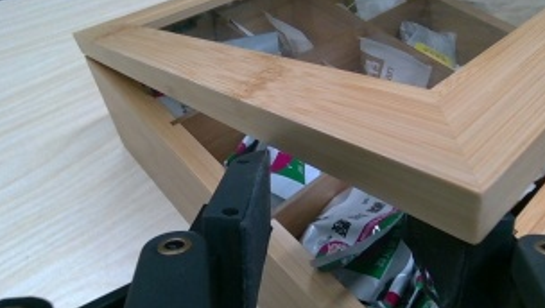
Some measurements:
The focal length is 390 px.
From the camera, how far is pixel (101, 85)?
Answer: 0.234 m
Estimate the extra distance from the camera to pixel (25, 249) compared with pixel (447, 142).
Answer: 0.161 m
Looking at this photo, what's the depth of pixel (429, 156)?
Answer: 0.068 m
